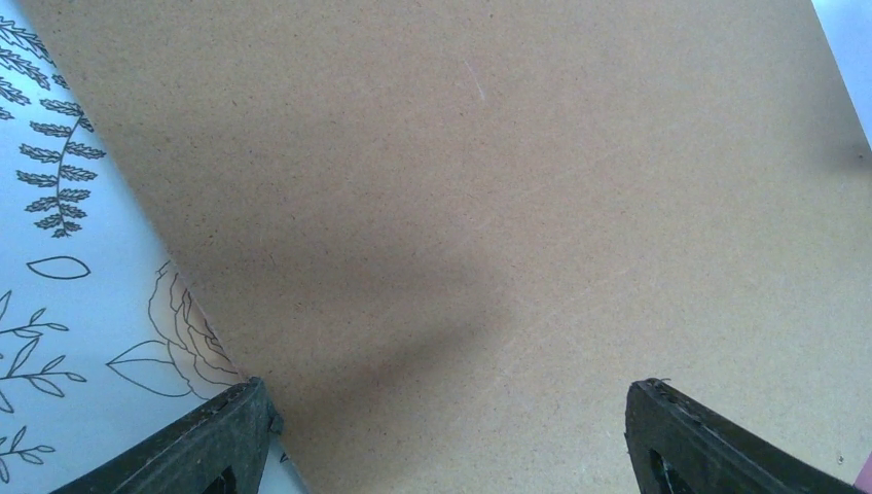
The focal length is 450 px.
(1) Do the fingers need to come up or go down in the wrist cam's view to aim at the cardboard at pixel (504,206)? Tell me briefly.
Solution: Up.
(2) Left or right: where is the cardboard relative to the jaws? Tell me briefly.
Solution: Right, as far as I can tell.
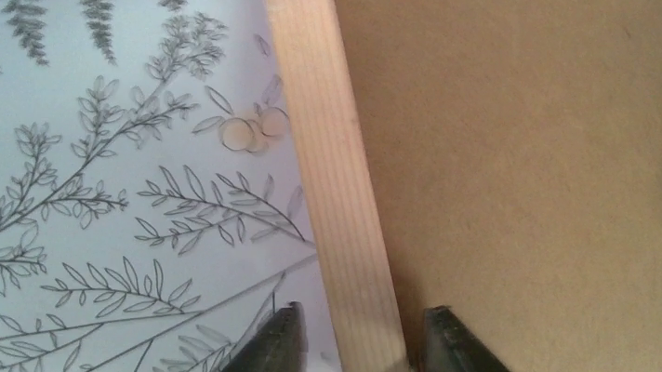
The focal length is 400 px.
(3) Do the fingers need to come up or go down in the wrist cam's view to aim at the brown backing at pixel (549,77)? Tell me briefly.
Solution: Up.
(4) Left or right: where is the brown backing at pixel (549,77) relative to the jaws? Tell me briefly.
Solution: Right, as far as I can tell.
